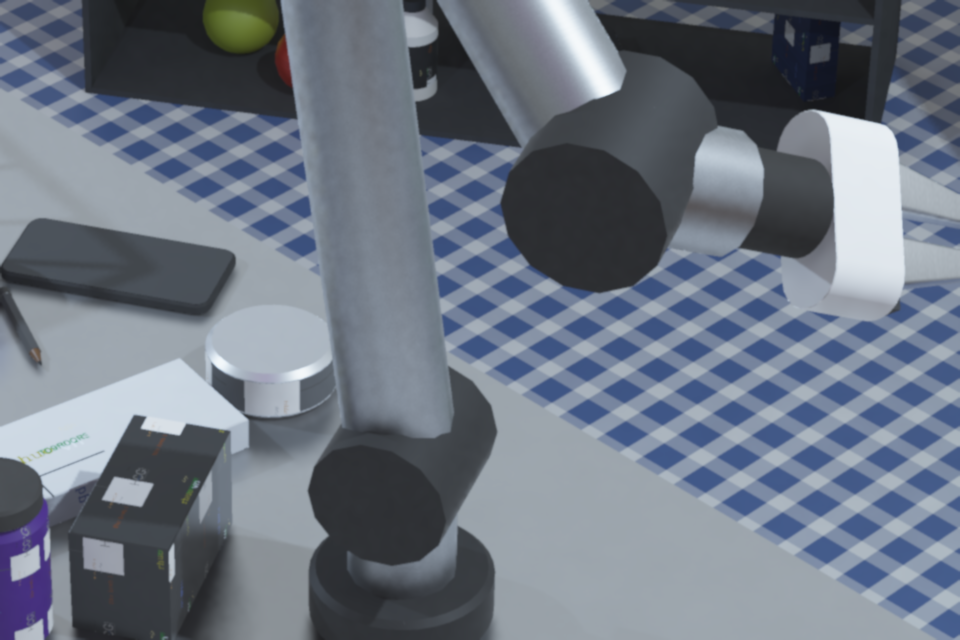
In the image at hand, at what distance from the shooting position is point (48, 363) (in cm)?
264.1

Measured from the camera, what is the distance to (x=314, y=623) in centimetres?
241.8

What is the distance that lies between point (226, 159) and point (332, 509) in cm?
196.6

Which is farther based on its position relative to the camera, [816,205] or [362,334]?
[362,334]

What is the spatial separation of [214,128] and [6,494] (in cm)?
201.4

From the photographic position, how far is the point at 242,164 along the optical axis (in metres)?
4.282

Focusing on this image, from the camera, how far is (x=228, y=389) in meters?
2.590

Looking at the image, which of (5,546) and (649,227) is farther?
(5,546)

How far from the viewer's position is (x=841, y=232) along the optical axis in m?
2.052

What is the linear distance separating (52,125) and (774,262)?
1.413 metres

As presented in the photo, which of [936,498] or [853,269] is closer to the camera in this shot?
[853,269]

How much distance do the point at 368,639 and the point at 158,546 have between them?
13.5 centimetres

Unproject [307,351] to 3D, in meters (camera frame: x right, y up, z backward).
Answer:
(-0.110, -0.020, -2.598)

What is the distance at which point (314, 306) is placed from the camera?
2.701m

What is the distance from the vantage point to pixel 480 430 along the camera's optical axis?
237.5 centimetres

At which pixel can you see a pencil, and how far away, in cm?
[20,324], 266.2 cm

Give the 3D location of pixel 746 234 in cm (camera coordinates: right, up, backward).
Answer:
(13.3, 4.3, -202.1)

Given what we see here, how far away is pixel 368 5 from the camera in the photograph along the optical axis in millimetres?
2182

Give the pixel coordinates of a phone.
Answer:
(118, 266)
